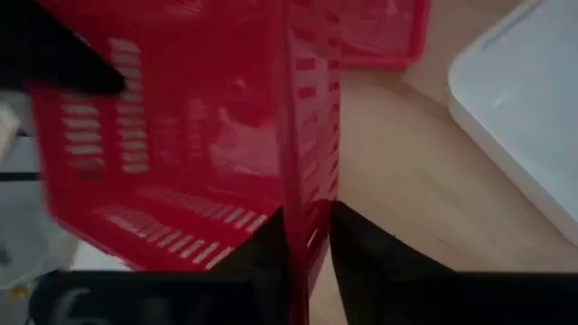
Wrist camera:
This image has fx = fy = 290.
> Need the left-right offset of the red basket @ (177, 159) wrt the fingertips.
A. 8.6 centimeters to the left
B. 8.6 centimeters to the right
A
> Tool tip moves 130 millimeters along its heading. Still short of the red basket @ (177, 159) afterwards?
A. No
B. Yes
A
